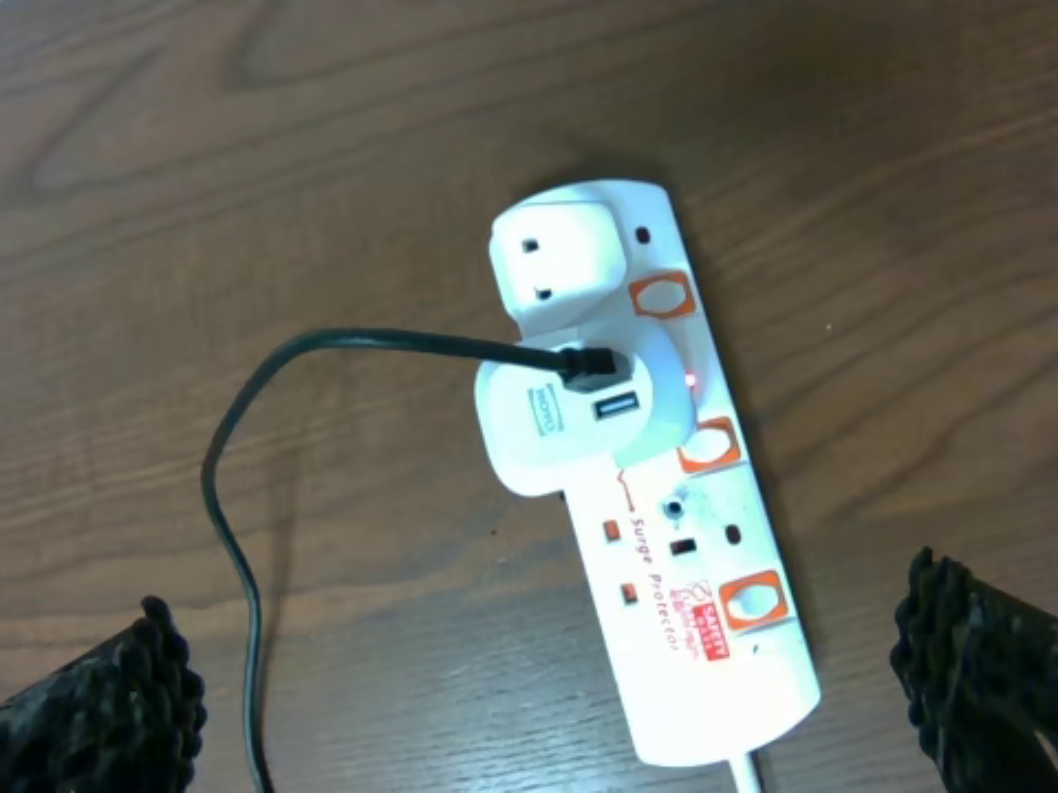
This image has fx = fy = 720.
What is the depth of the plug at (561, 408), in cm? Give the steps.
Physical size ~ 6.8 cm
Endpoints: (484, 434), (683, 368)
Size in pixels = sqrt((683 - 484)**2 + (434 - 368)**2) = 210 px
Depth = focal length * physical size / size in pixels = 720 * 6.8 / 210 = 23.3 cm
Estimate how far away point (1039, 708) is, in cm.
6.6
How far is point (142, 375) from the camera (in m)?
0.340
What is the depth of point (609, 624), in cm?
25.5
